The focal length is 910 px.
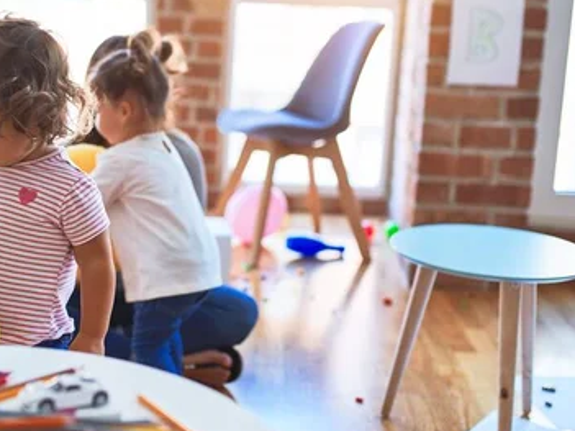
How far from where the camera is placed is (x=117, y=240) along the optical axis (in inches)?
71.0

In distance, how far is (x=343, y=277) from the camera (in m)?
3.12

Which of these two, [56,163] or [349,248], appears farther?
[349,248]

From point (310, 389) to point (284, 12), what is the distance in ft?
6.82

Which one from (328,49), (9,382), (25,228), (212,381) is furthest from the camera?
(328,49)

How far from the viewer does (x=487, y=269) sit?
6.08 feet

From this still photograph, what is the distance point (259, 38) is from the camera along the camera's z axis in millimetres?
3893

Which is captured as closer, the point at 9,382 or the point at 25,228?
the point at 9,382

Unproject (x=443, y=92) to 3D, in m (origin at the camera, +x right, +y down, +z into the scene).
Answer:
(0.51, -0.41, 3.04)

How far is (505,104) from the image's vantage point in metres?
3.06

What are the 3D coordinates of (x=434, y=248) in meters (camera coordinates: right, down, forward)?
(0.32, 0.07, 1.99)

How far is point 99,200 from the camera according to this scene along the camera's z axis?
4.41ft

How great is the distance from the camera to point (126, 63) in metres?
1.76

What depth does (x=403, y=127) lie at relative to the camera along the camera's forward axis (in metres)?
3.65

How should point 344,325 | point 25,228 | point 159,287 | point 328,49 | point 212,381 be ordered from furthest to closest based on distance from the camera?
1. point 328,49
2. point 344,325
3. point 212,381
4. point 159,287
5. point 25,228

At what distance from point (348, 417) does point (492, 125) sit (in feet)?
4.40

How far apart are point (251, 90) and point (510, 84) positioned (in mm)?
1295

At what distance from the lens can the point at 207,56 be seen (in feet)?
12.4

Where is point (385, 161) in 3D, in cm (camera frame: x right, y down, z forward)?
(43, -24, 400)

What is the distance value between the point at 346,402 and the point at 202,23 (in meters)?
2.08

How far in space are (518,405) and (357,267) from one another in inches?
43.4

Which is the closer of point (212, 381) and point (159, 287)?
point (159, 287)

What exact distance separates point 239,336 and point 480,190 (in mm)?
1227
